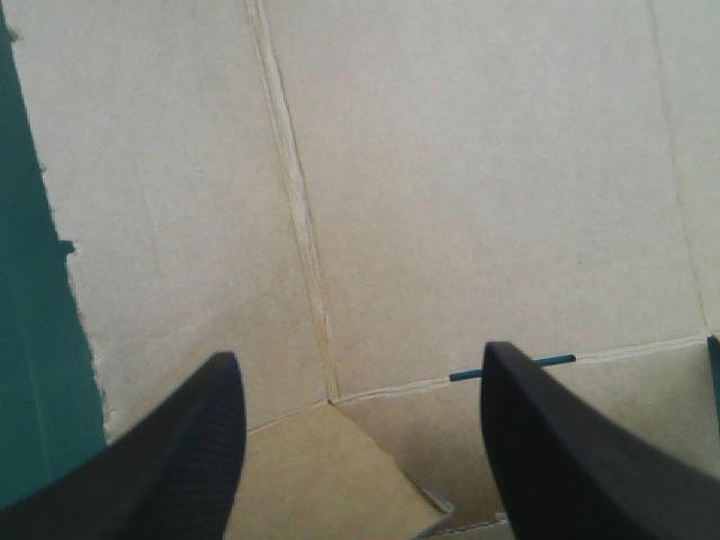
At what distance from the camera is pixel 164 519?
0.075 meters

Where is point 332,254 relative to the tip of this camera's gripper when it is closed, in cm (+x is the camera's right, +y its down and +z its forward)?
(-1.3, -2.5, 15.4)

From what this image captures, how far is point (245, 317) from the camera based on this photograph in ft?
0.915

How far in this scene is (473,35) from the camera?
26.2 centimetres

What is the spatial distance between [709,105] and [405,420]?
204 millimetres

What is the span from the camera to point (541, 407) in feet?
0.289

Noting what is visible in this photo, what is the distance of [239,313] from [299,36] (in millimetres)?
139

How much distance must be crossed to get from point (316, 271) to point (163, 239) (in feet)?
0.258

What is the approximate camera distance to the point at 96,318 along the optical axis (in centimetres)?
28.5

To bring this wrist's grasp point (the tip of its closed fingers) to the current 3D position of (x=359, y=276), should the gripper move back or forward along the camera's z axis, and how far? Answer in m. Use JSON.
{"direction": "forward", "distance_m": 0.154}

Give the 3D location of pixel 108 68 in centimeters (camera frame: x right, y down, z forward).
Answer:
(-12.2, -8.6, 27.7)

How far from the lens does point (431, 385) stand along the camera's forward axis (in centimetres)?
27.5

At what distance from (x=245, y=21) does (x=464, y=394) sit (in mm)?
210

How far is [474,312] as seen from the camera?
271mm

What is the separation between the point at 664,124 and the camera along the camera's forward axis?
10.15 inches

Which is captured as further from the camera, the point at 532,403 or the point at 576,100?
the point at 576,100

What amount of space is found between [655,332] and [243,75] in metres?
0.232

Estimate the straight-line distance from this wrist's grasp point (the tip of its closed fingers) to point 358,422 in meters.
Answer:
0.169

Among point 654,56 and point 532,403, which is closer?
point 532,403

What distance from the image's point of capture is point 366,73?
267mm

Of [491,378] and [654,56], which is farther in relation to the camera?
[654,56]

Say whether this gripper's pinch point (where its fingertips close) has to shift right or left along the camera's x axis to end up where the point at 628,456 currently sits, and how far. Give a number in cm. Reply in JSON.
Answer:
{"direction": "right", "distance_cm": 3.5}

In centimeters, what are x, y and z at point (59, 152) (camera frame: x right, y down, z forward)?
(-14.8, -4.5, 28.0)

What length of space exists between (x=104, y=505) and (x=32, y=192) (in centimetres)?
25.9

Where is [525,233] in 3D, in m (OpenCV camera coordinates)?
(0.081, -0.004, 0.266)
